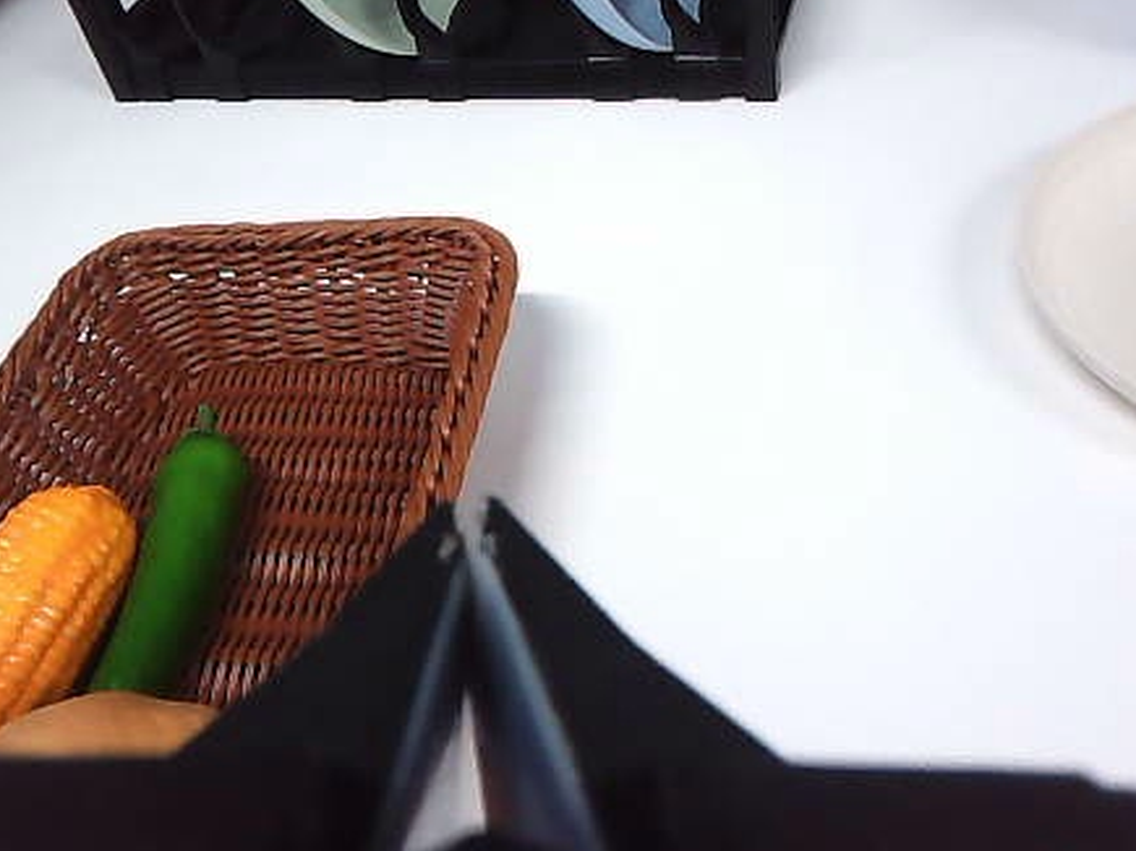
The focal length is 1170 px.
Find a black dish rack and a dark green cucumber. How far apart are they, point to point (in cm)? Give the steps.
Black dish rack: pixel (497, 61), depth ~ 63.7 cm
Dark green cucumber: pixel (173, 557), depth ~ 39.1 cm
Gap in the image plane ~ 24.4 cm
Depth gap = 63.7 - 39.1 = 24.6 cm
Total distance = sqrt(gap in the image plane**2 + depth gap**2) = sqrt(24.4**2 + 24.6**2) = 34.6 cm
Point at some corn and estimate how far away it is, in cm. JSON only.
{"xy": [11, 622], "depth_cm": 36.0}
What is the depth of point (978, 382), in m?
0.434
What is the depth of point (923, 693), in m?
0.353
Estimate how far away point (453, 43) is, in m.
0.648
